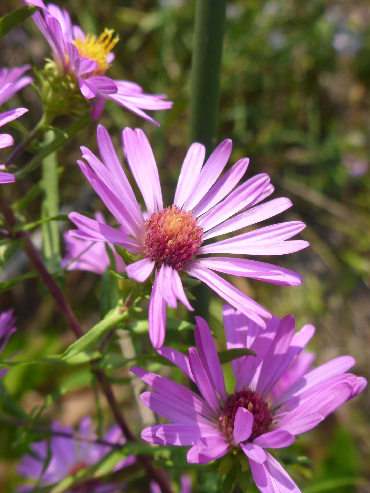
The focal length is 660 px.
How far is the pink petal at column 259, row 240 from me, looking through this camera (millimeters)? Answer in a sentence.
The pink petal at column 259, row 240 has a depth from the camera of 90 millimeters.
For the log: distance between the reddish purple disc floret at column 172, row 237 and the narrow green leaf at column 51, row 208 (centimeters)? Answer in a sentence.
A string stretched from the reddish purple disc floret at column 172, row 237 to the narrow green leaf at column 51, row 208 would measure 2.5 centimeters.
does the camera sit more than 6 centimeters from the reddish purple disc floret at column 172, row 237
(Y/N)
Y
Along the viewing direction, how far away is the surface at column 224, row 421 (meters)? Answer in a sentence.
Looking through the camera, the surface at column 224, row 421 is about 0.092 meters away.
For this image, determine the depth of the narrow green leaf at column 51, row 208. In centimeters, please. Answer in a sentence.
The narrow green leaf at column 51, row 208 sits 10.7 centimeters from the camera.
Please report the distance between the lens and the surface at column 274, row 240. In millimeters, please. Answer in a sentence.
From the lens, the surface at column 274, row 240 is about 88 millimeters away.
